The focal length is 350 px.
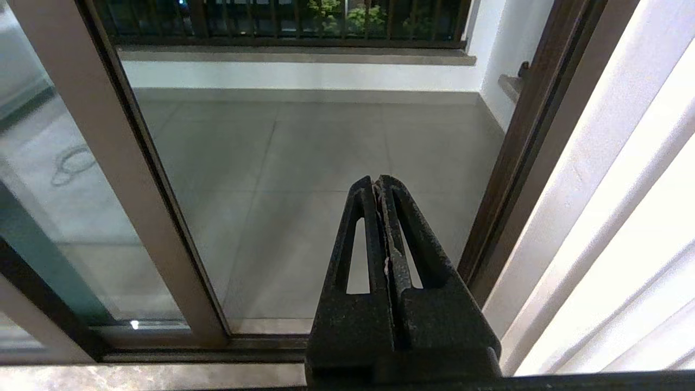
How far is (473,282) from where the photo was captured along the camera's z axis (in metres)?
0.85

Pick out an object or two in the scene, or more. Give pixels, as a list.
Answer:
- door [108, 162]
- floor track [260, 342]

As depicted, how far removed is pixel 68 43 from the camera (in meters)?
0.50

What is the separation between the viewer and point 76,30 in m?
0.49

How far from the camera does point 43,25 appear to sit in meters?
0.48
